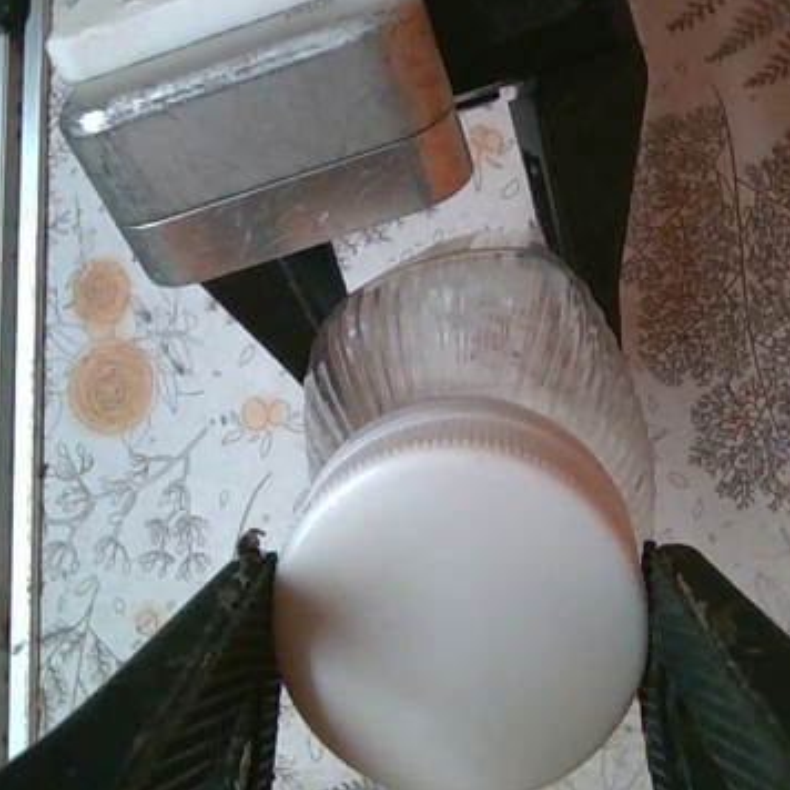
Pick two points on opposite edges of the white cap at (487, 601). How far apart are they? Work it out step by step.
Actual size: about 3.7 cm
Endpoints: (276, 601), (644, 601)
Apparent size = 644 - 276 = 368 px
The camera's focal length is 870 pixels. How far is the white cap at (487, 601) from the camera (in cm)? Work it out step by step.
Depth = focal length * actual size / apparent size = 870 * 3.7 / 368 = 8.7 cm
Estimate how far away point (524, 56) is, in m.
0.148
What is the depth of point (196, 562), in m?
0.342
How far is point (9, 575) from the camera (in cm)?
35.4
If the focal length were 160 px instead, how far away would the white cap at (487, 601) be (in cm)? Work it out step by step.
Depth = focal length * actual size / apparent size = 160 * 3.7 / 368 = 1.6 cm
